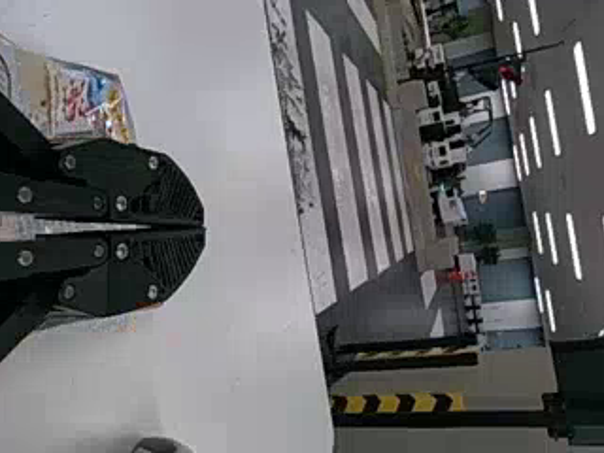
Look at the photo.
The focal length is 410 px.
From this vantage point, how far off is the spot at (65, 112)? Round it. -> About 9 inches from the camera.
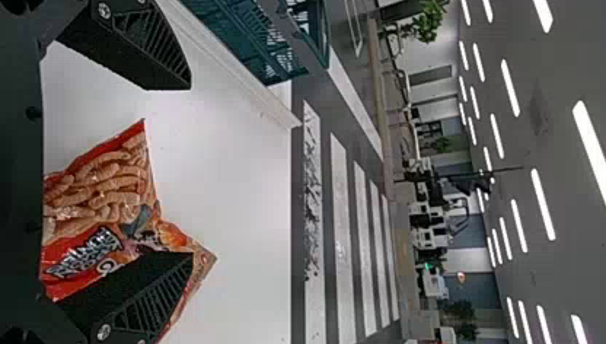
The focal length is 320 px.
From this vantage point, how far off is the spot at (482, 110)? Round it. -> About 362 inches from the camera.
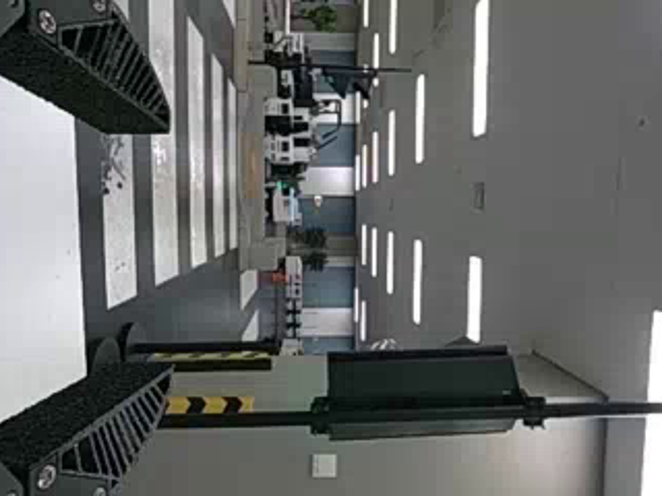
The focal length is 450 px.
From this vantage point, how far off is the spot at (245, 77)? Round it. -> About 253 inches from the camera.
